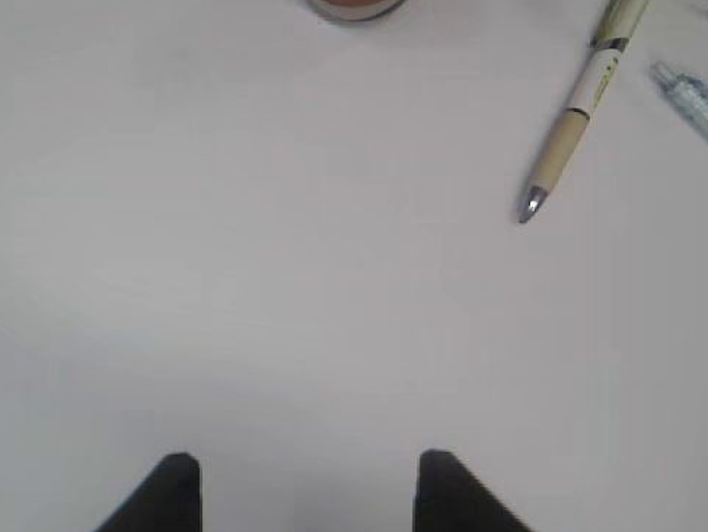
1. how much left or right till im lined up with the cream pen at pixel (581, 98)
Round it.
right by 0.12 meters
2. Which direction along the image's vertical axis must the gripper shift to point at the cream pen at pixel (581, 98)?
up
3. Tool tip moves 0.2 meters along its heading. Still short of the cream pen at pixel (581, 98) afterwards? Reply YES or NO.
YES
